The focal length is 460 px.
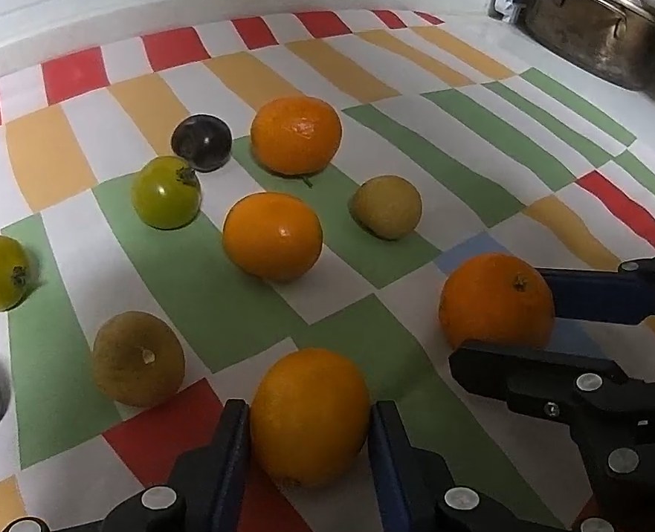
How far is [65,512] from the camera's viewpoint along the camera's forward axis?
0.098 meters

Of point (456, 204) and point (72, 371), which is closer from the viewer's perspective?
point (72, 371)

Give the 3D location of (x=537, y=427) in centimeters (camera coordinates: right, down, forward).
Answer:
(7.1, 5.3, 13.6)

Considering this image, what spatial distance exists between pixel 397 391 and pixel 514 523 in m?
0.076

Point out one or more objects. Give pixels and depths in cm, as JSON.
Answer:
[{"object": "smaller orange", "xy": [310, 415], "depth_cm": 10.2}, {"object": "steel pot", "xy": [598, 18], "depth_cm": 38.9}, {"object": "counter", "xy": [547, 62], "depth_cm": 41.5}]

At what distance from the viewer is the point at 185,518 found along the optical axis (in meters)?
0.070

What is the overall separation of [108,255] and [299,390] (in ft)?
0.335

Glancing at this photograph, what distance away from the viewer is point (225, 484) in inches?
3.17

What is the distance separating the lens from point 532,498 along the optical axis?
0.118m

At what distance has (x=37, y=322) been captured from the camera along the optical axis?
5.42 inches

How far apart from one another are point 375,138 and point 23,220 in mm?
181

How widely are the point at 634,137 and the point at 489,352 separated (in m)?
0.304

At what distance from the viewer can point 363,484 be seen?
0.117m

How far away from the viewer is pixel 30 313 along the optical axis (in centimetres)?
13.9

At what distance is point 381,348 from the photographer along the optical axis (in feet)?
0.494

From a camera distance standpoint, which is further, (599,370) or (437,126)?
(437,126)

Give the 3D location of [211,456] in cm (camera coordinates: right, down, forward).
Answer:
(-2.5, 4.0, 8.9)

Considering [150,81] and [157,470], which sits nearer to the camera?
[157,470]
